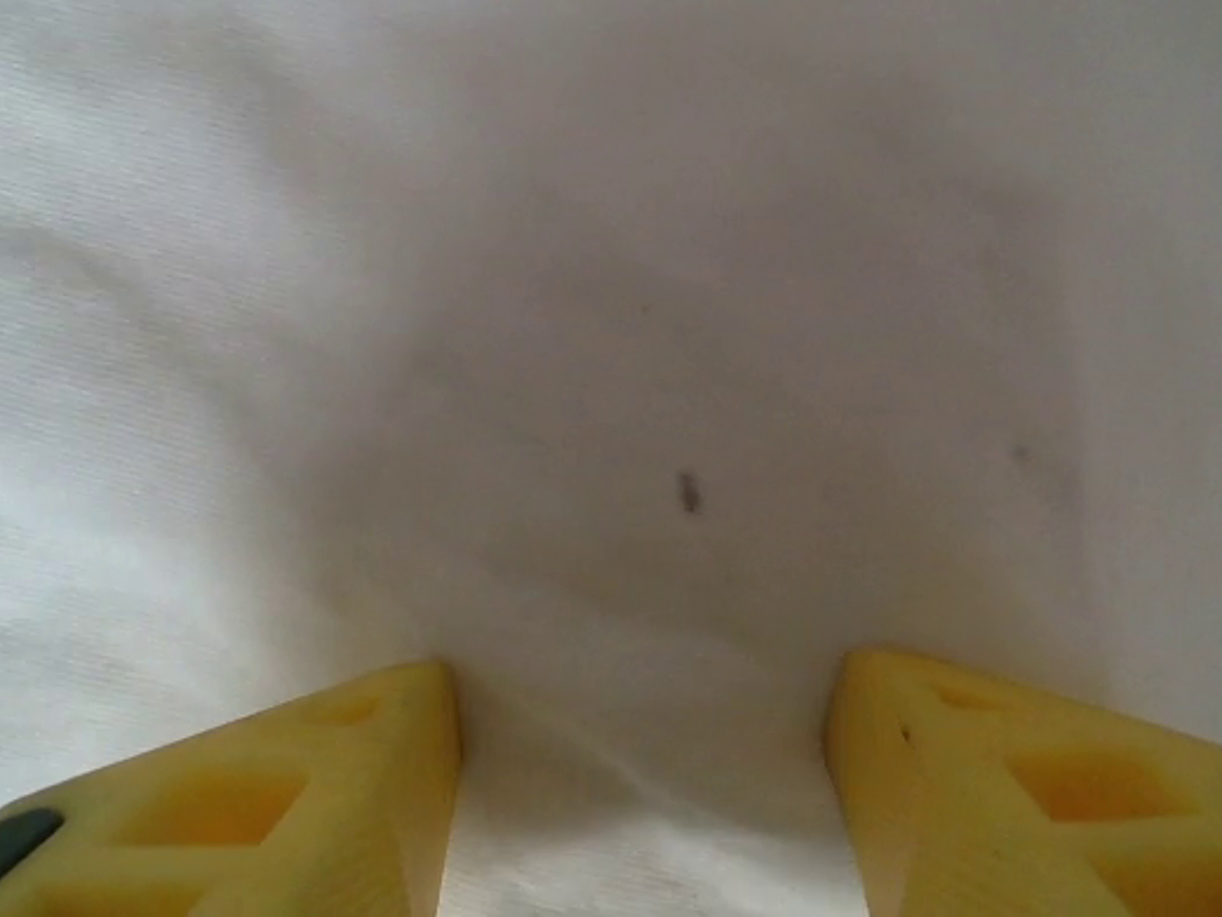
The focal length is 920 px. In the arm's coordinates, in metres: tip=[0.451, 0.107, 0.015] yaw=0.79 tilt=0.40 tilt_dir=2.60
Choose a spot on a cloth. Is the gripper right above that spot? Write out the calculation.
Cloth: at (623, 252)
Where the gripper would land: (655, 700)
Error right in the image ≈ -0.003 m
Error up in the image ≈ 0.045 m
Image right, in the arm's axes = (cos(yaw), sin(yaw)) = (cos(0.79), sin(0.79)) = (0.704, 0.710)
Image up, in the arm's axes = (-sin(yaw), cos(yaw)) = (-0.710, 0.704)
Move = error right · image right + error up · image up = -0.003 · (0.704, 0.710) + 0.045 · (-0.710, 0.704) = (-0.034, 0.030) m
New position = tip + move = (0.451, 0.107) + (-0.034, 0.030) = (0.417, 0.137) m
Distance to move = √((-0.034)² + 0.030²) = 0.045 m
Lined up (within 0.02 m)? 0.045 ≥ 0.02, so no
